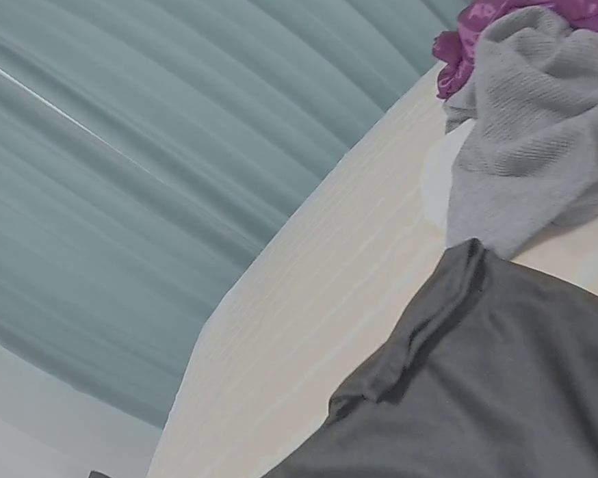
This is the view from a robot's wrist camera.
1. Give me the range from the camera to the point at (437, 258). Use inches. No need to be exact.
12 inches
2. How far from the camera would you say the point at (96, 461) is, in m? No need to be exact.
1.85 metres
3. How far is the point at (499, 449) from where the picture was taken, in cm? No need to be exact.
13 centimetres
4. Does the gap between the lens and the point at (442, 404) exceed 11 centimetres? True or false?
True
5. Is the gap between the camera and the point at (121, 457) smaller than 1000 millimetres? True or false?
False
